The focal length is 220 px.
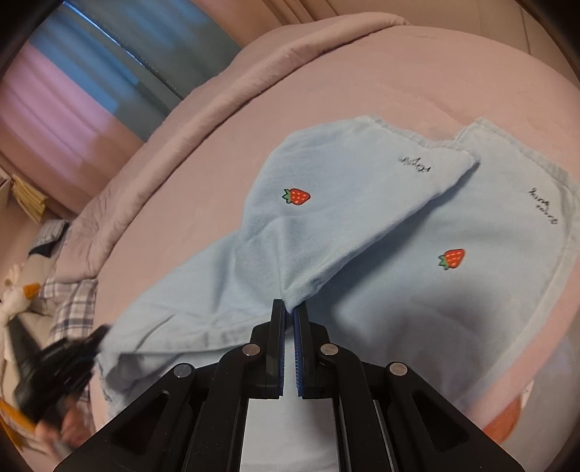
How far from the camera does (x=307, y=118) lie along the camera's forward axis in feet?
0.977

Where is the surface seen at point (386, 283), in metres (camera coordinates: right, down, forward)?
(0.065, 0.024, 0.139)

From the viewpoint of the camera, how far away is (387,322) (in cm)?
12.7

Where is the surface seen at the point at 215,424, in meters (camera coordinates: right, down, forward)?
(-0.019, 0.047, 0.044)

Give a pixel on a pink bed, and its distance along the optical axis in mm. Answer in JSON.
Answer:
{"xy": [363, 84], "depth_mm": 271}

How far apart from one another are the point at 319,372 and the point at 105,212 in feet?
3.946

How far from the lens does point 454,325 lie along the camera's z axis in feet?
0.333

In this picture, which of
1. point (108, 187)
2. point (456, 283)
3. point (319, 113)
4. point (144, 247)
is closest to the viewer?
point (456, 283)

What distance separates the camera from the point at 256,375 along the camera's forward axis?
71mm

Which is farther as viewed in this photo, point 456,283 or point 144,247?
point 144,247

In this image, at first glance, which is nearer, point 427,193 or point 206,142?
point 427,193

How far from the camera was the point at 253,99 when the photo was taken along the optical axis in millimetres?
501

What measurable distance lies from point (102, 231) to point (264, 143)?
76.6cm

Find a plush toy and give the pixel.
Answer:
[18,294]

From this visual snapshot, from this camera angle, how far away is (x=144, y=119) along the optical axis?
96.5 centimetres

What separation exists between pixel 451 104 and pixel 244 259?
0.912 ft

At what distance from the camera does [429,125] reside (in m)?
0.173

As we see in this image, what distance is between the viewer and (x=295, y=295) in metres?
0.123

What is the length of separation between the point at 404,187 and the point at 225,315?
0.561 feet
